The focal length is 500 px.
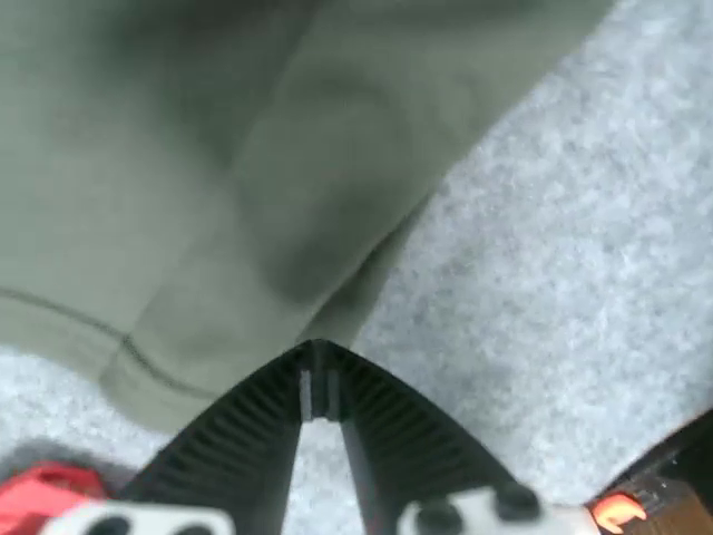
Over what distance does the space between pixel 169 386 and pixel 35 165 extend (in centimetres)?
8.0

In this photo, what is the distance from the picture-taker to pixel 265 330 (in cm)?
16.1

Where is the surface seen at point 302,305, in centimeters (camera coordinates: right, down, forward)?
(-1.6, 1.2, 15.8)

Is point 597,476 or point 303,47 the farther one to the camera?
point 597,476

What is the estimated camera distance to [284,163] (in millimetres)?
137

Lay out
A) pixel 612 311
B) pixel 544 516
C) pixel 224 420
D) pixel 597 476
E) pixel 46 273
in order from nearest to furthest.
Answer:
pixel 544 516 → pixel 224 420 → pixel 46 273 → pixel 612 311 → pixel 597 476

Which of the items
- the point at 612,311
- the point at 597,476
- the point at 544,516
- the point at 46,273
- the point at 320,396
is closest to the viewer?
the point at 544,516

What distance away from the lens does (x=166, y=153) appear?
0.133 metres

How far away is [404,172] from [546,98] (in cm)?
4.2

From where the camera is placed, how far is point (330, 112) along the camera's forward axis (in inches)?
5.15

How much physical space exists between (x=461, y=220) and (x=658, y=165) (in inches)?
2.32

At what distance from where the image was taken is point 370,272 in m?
0.157

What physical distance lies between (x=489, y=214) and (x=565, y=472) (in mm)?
127

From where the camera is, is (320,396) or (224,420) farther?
(320,396)

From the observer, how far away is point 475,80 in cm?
13.0

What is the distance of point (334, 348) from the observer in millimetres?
127

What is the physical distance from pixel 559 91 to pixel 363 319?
0.088 meters

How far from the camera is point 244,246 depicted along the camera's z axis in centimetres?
14.8

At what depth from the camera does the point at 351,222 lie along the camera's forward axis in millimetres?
146

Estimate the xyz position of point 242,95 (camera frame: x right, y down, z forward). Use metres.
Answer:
(-0.029, -0.044, 0.128)

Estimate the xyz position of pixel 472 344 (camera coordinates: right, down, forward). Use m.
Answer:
(0.042, 0.027, 0.178)

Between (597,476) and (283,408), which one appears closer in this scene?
(283,408)
